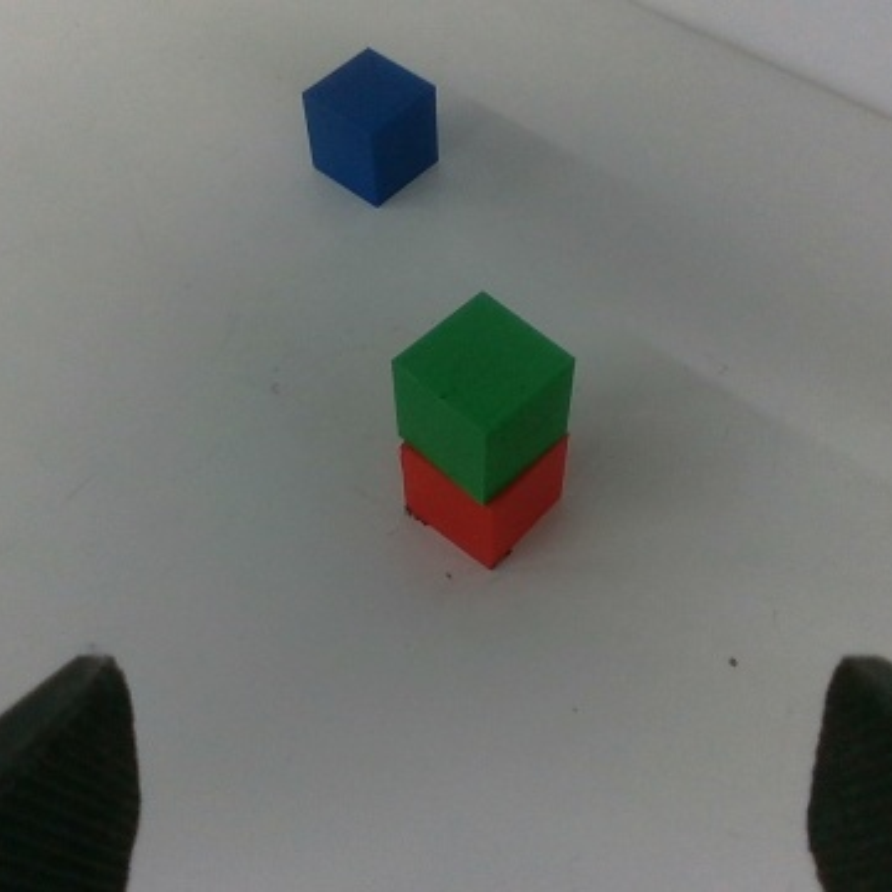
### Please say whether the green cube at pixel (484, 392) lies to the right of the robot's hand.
Yes

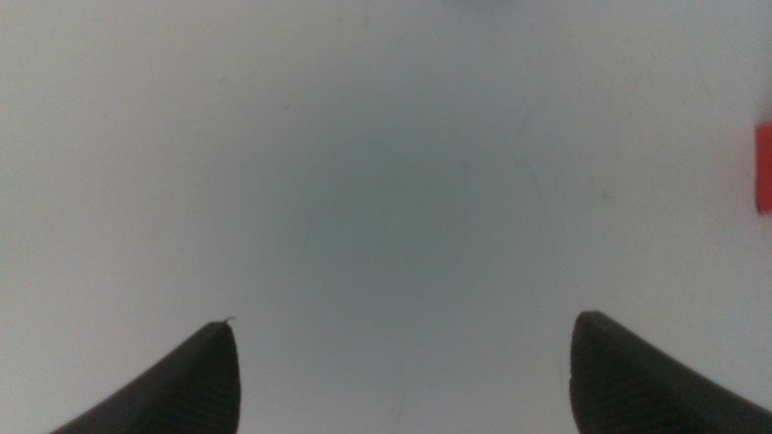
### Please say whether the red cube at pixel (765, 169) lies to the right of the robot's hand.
Yes

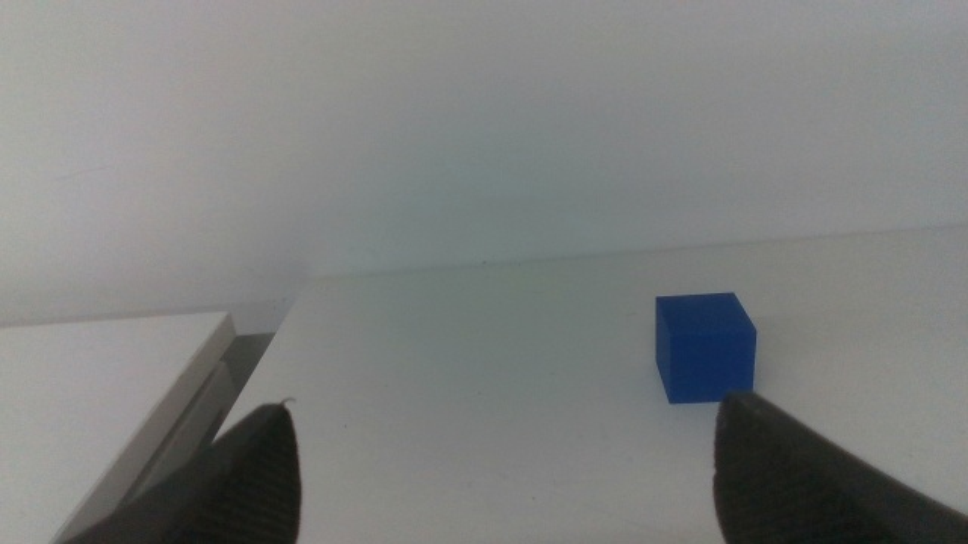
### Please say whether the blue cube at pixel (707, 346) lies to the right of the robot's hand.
Yes

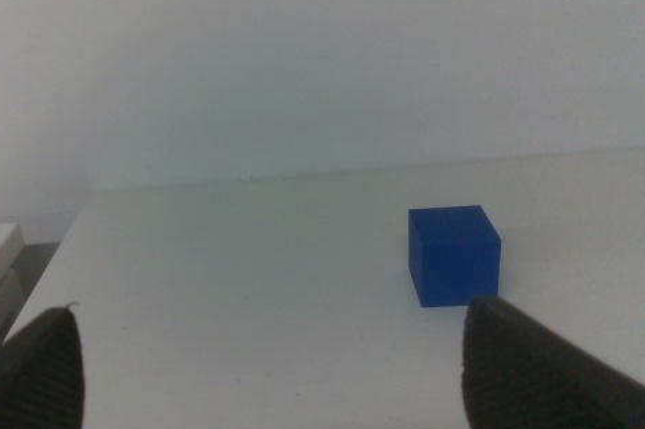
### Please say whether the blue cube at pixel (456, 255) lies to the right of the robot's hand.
Yes

